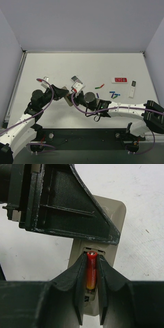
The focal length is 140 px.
How far from the tips of my gripper is the red-orange battery @ (x=91, y=273)?
-> 0.016 metres
